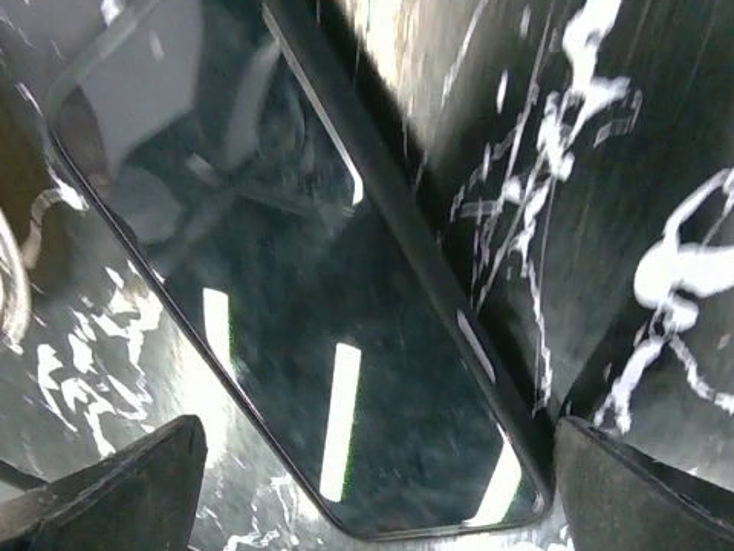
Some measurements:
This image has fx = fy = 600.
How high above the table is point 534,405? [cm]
0.0 cm
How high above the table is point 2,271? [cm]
1.5 cm
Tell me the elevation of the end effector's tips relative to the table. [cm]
1.7 cm
